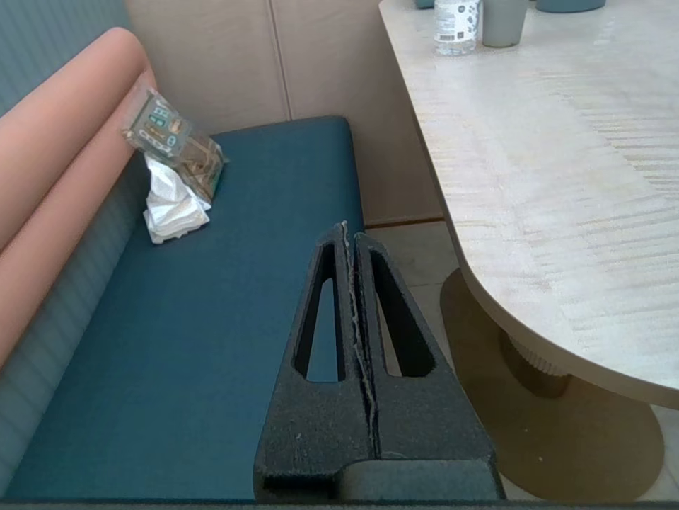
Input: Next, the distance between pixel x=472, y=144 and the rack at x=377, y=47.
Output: Not in frame
Input: Do you see a dark teal bench seat anywhere?
Output: Yes
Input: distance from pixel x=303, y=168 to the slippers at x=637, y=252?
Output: Not visible
